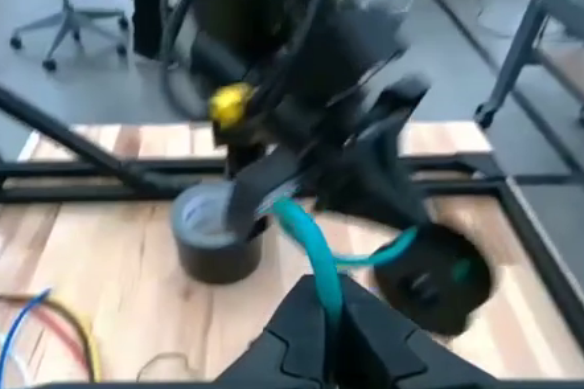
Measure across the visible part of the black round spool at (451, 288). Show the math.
Actual size ≈ 5.1 cm
Edge pixels: (404, 254), (477, 308)
Apparent size = sqrt((477 - 404)^2 + (308 - 254)^2) = 91 px
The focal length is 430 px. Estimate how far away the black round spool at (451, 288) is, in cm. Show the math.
Distance = focal length * actual size / apparent size = 430 * 5.1 / 91 = 24.1 cm
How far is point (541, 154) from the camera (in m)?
2.037
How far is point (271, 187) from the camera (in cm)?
23.0
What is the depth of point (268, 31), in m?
0.260
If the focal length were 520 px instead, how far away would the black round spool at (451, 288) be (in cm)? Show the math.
Distance = focal length * actual size / apparent size = 520 * 5.1 / 91 = 29.1 cm
